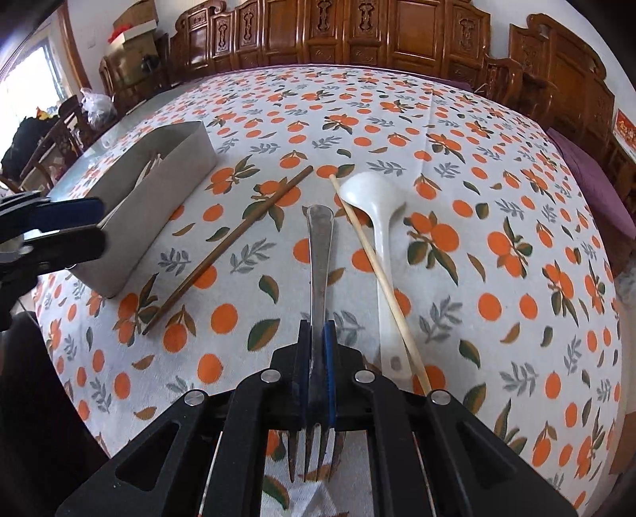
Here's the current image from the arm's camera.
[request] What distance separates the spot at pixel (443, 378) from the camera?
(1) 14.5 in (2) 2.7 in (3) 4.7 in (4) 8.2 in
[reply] (3) 4.7 in
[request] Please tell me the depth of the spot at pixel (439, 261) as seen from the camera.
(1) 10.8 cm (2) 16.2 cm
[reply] (2) 16.2 cm
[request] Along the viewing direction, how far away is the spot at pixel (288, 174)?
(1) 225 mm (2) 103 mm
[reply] (1) 225 mm
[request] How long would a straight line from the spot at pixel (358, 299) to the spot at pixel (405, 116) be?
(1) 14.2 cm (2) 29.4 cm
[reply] (2) 29.4 cm
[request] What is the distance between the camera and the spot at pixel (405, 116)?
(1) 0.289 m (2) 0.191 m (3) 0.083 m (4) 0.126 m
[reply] (1) 0.289 m
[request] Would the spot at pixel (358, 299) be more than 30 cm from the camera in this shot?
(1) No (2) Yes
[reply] (1) No
